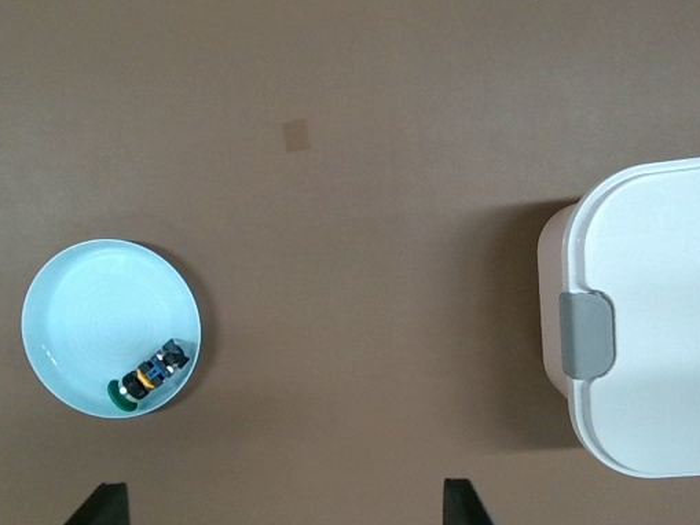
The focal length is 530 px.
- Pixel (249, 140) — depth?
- 53.5 centimeters
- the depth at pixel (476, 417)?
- 55.4 centimeters
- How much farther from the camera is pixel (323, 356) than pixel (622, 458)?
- 14.8 centimeters
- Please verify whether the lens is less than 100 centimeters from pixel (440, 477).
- yep
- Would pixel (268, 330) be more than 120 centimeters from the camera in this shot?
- nope
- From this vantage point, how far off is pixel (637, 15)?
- 53.4 centimeters
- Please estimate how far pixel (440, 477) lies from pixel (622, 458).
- 20.7 centimeters
